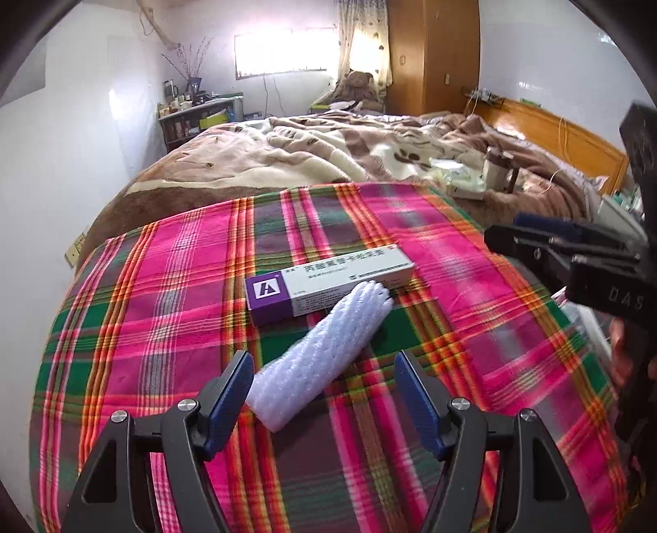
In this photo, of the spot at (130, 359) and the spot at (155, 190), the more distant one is the spot at (155, 190).
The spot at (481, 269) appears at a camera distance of 220 millimetres.
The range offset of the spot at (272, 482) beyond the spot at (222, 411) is 29 millimetres.
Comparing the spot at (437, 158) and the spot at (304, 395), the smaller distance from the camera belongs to the spot at (304, 395).
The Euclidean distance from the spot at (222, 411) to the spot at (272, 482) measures 69 millimetres.
